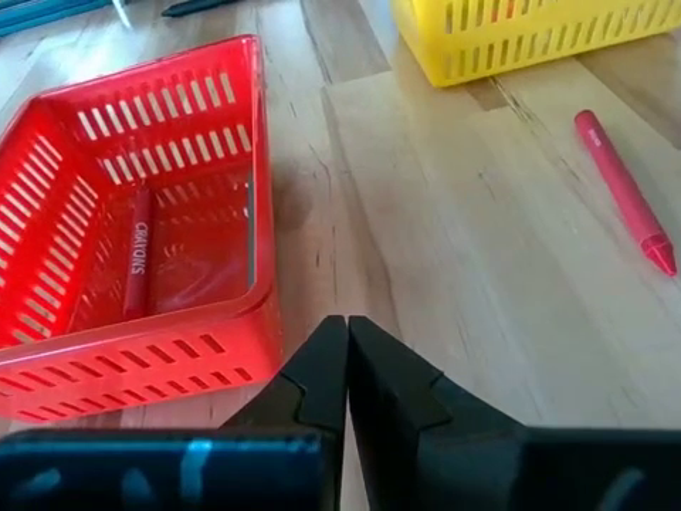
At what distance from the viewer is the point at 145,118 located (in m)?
0.212

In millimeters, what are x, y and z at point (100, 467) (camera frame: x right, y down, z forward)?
(-18, 16, 32)

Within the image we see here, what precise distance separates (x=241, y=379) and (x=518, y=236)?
0.361 feet

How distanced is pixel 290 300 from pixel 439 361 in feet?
0.189

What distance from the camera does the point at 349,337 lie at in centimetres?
9.2

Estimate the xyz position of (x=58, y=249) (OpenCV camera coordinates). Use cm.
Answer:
(-12.0, -0.3, 18.8)

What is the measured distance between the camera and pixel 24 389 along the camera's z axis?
117 millimetres

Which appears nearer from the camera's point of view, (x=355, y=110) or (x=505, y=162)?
(x=505, y=162)

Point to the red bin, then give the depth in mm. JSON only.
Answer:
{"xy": [196, 100], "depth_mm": 211}

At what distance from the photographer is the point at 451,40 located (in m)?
0.220

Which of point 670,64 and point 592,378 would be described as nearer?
point 592,378

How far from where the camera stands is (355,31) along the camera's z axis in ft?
1.035

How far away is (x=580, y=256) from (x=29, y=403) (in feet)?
0.591

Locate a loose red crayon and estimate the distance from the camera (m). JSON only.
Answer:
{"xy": [623, 192], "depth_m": 0.170}

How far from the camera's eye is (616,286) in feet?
0.495

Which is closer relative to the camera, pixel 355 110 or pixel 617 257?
pixel 617 257

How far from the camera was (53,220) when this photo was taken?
18.9 cm

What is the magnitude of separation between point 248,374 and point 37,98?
16.9 centimetres

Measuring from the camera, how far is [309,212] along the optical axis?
20.0 cm
